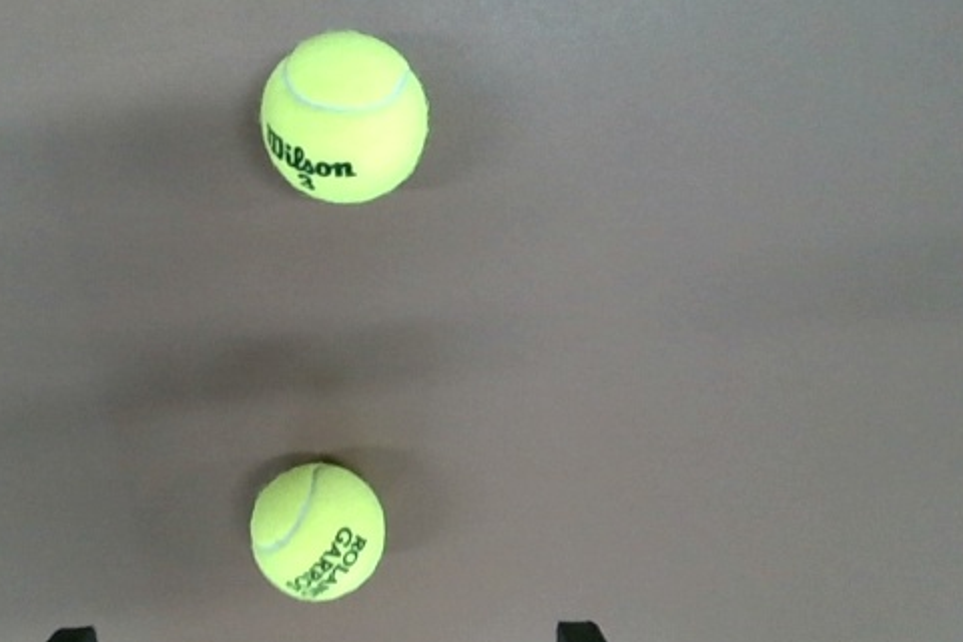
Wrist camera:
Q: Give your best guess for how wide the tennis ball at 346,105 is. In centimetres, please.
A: Approx. 6.4 cm
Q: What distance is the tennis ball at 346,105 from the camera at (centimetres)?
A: Approx. 29.0 cm
